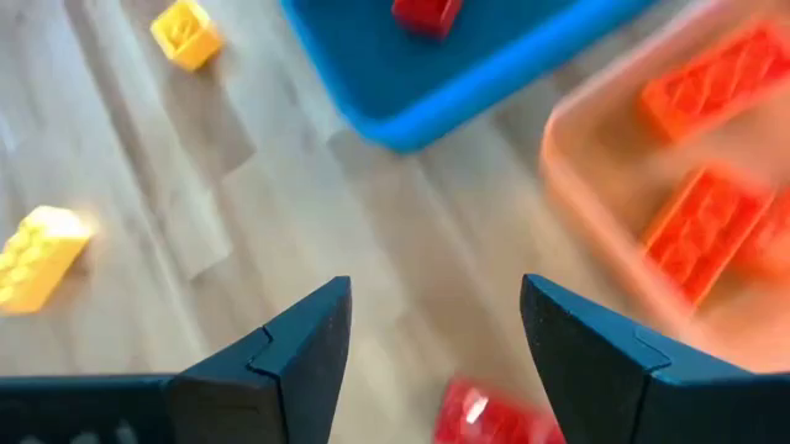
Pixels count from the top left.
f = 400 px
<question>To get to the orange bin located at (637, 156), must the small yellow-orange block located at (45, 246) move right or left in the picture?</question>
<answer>Right</answer>
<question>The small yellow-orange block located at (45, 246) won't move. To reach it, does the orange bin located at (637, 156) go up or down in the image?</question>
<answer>Down</answer>
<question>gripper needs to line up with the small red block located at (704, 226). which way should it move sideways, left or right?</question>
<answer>Right</answer>
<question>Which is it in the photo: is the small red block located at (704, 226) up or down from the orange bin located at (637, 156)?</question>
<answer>Down</answer>
